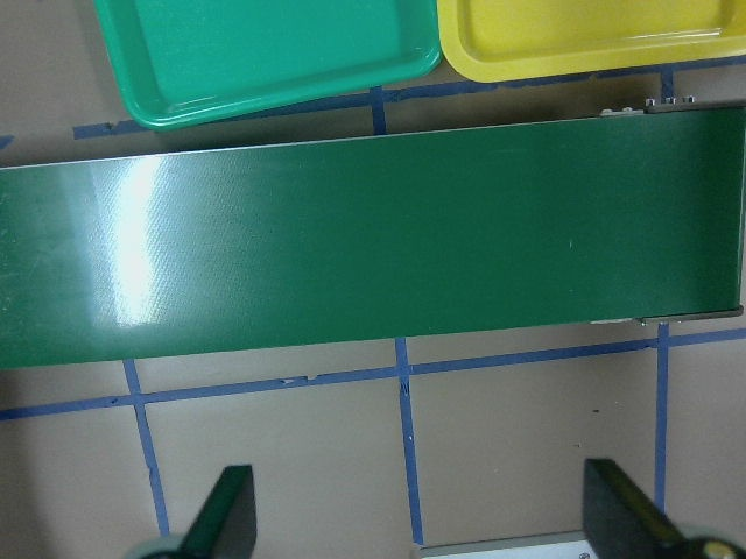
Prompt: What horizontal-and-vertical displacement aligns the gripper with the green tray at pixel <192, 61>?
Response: Left by 0.157m, up by 0.200m

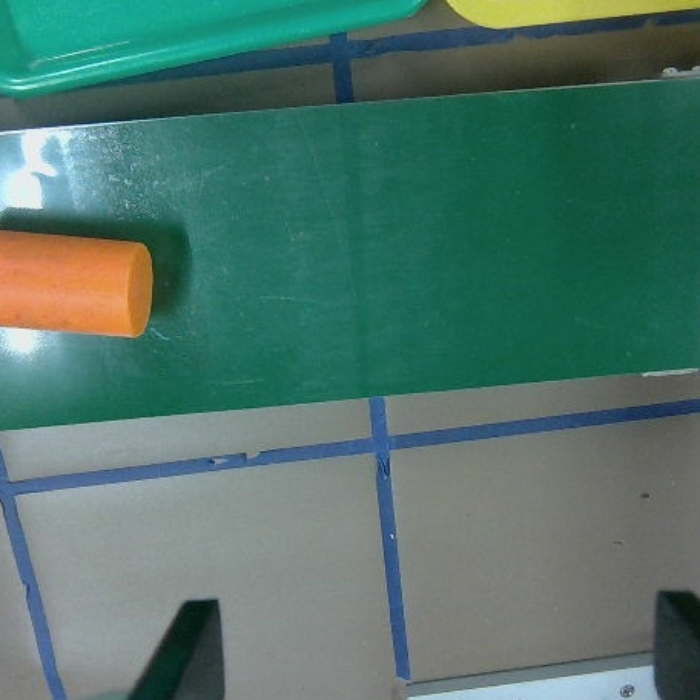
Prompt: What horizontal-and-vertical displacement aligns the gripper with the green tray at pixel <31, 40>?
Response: Left by 0.202m, up by 0.202m

